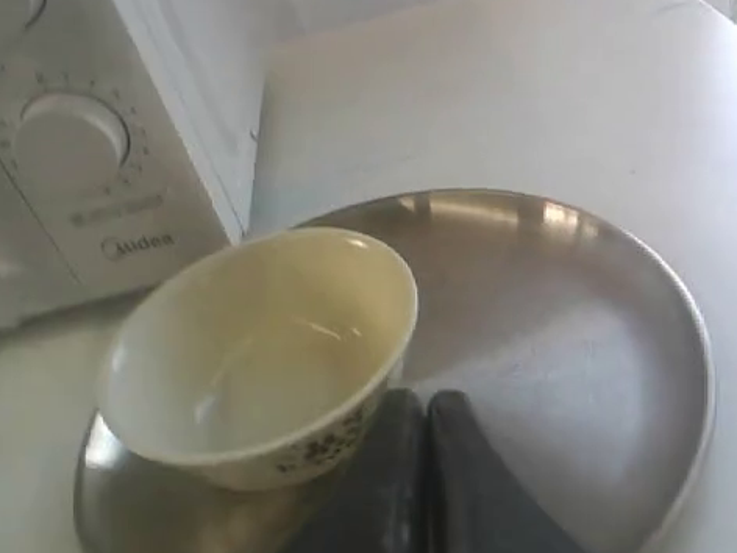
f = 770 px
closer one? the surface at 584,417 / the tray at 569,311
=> The surface at 584,417.
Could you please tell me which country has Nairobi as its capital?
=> Kenya
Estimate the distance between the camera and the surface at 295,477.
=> Approximately 30.0 centimetres.
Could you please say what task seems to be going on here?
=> Picking up or placing a bowl.
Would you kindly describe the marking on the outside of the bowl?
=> It has a dark, flower-like pattern on its outer side.
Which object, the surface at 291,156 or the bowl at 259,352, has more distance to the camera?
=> The surface at 291,156.
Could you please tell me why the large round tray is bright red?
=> It's actually silver-grey metal.
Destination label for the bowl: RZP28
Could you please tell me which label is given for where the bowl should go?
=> RZP28
